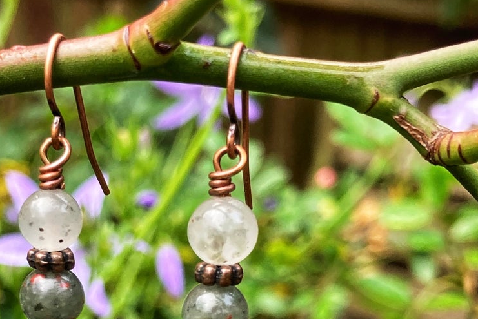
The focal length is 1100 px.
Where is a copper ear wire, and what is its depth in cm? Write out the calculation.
Location: (233, 138)
Opposite edges: (229, 194), (239, 41)
Size in the image = √((239 - 229)² + (194 - 41)²) = 153 px
Physical size ≈ 1.4 cm
Depth = focal length · physical size / size in the image = 1100 · 1.4 / 153 = 10.1 cm
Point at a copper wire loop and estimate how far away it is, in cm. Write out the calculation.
Location: (60, 119)
Opposite edges: (49, 39), (105, 194)
Size in the image = √((105 - 49)² + (194 - 39)²) = 165 px
Physical size ≈ 1.5 cm
Depth = focal length · physical size / size in the image = 1100 · 1.5 / 165 = 10.0 cm
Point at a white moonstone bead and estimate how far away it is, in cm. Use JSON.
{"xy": [222, 230], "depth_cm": 10.3}
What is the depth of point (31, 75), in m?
0.088
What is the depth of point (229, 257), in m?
0.104
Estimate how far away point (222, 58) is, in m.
0.089
